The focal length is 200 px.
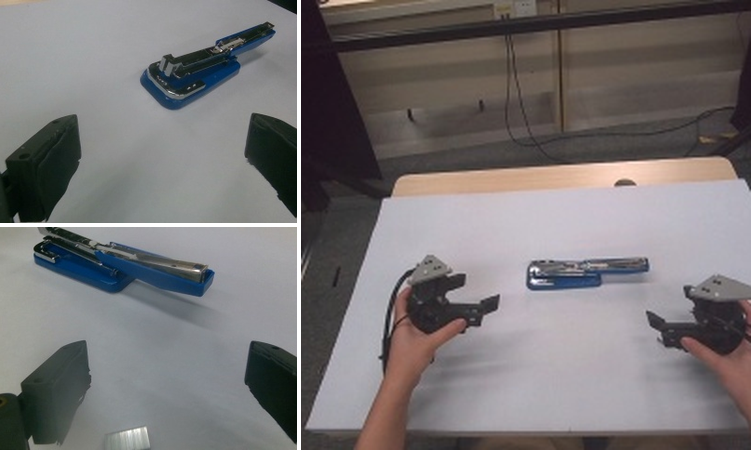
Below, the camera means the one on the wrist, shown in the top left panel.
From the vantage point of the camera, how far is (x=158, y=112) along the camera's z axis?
0.199 meters

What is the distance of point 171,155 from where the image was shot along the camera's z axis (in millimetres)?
171

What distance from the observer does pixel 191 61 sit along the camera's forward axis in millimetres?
212

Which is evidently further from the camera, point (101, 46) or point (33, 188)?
point (101, 46)

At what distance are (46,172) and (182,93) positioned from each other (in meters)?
0.154

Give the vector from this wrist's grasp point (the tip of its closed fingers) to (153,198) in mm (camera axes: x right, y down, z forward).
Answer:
(-3, 56, 33)

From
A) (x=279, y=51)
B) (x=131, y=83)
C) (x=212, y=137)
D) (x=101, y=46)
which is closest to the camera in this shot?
(x=212, y=137)

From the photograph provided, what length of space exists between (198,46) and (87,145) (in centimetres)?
21.4

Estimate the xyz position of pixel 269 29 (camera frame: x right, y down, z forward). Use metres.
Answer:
(0.170, -0.114, 0.286)

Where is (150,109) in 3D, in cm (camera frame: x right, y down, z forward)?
(0.2, -0.1, 19.9)

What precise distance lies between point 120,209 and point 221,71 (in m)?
0.193

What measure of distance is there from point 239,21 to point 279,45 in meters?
0.086

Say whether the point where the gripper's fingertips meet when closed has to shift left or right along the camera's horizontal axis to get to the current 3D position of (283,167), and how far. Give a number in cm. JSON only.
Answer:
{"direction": "right", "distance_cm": 4.3}

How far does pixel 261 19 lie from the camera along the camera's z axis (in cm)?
40.4

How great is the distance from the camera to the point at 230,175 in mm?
171

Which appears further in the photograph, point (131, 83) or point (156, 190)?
point (131, 83)

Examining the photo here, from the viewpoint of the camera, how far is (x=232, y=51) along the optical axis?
0.792ft

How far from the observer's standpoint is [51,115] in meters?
0.173

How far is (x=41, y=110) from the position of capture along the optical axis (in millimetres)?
173

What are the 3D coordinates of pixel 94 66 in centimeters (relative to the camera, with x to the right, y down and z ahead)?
(-6.1, -5.0, 22.4)

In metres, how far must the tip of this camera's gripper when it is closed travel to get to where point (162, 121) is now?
0.080

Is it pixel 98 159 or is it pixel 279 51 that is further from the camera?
pixel 279 51

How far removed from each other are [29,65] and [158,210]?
0.187 m

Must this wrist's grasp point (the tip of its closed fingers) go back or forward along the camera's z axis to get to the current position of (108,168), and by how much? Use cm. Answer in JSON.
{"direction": "forward", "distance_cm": 4.0}

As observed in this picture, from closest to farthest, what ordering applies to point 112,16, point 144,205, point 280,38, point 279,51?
point 144,205, point 112,16, point 279,51, point 280,38

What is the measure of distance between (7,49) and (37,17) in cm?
7.5

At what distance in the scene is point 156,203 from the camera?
5.70 inches
